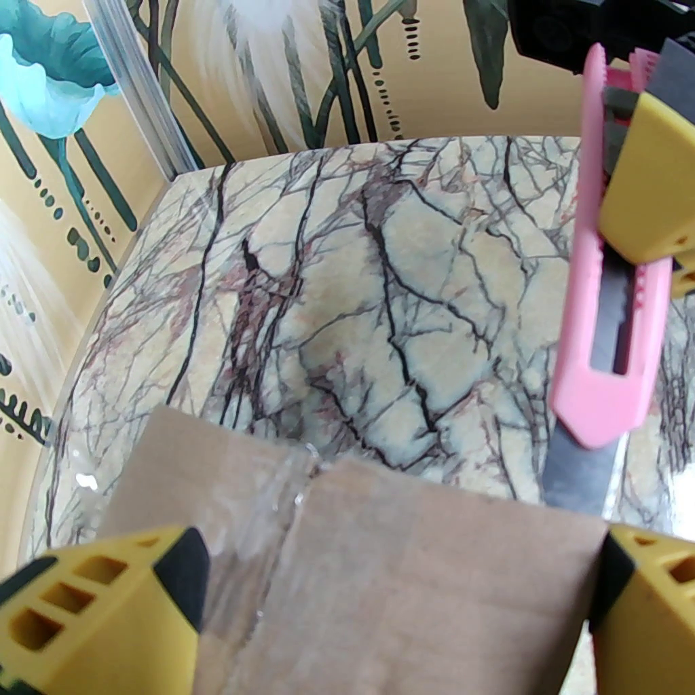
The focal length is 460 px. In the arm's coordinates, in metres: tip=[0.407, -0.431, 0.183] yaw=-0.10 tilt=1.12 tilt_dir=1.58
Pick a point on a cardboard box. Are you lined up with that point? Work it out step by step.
Cardboard box: at (360, 577)
Where the gripper would land if it went straight down: (371, 542)
Offset right in the image ≈ -0.001 m
Offset up in the image ≈ -0.008 m
Image right, in the arm's axes = (cos(yaw), sin(yaw)) = (cos(-0.10), sin(-0.10)) = (0.995, -0.100)
Image up, in the arm's axes = (-sin(yaw), cos(yaw)) = (0.100, 0.995)
Move = offset right × image right + offset up × image up = -0.001 × (0.995, -0.100) + (-0.008) × (0.100, 0.995) = (-0.002, -0.008) m
Goal = tip + move = (0.407, -0.431) + (-0.002, -0.008) = (0.405, -0.439) m
Distance to move = √((-0.002)² + (-0.008)²) = 0.008 m
Lined up (within 0.02 m)? 0.008 < 0.02, so yes
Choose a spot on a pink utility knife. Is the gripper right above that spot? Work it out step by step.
Pink utility knife: at (616, 303)
Where the gripper would land if it went straight down: (371, 542)
Offset right in the image ≈ 0.064 m
Offset up in the image ≈ 0.047 m
Image right, in the arm's axes = (cos(yaw), sin(yaw)) = (cos(-0.10), sin(-0.10)) = (0.995, -0.100)
Image up, in the arm's axes = (-sin(yaw), cos(yaw)) = (0.100, 0.995)
Move = offset right × image right + offset up × image up = 0.064 × (0.995, -0.100) + 0.047 × (0.100, 0.995) = (0.068, 0.040) m
Goal = tip + move = (0.407, -0.431) + (0.068, 0.040) = (0.475, -0.391) m
Distance to move = √(0.068² + 0.040²) = 0.079 m
Lined up (within 0.02 m)? 0.079 ≥ 0.02, so no
